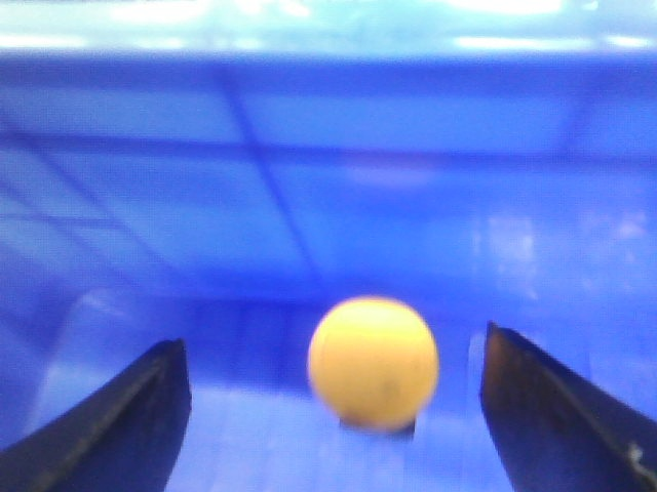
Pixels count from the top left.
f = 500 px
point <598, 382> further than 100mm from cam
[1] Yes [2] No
[1]
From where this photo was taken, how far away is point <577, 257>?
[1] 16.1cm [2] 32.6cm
[1]
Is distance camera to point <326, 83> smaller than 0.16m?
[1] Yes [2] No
[1]
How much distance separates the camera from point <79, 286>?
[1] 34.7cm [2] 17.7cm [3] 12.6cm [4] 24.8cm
[4]
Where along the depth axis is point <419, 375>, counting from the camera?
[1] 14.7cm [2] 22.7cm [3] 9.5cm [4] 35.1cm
[1]
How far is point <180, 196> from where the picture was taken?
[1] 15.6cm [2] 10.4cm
[1]
